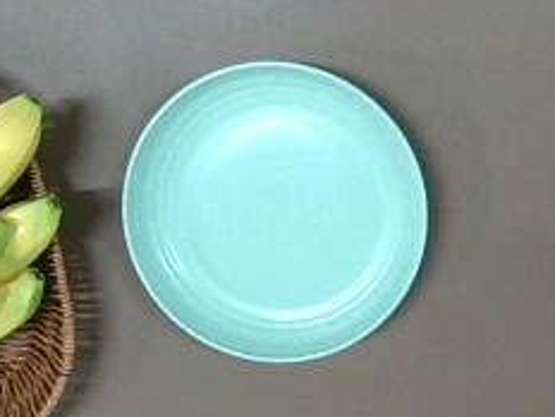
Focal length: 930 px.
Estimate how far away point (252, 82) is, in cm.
59.5
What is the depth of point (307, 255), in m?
0.625
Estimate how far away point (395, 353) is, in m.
0.642
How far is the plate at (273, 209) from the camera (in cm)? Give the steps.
True size ≈ 19.9 cm
Edge pixels: (123, 213), (429, 213)
Size in the image = 429 - 123 = 306 px
Distance = focal length × true size / size in the image = 930 × 19.9 / 306 = 60.5 cm
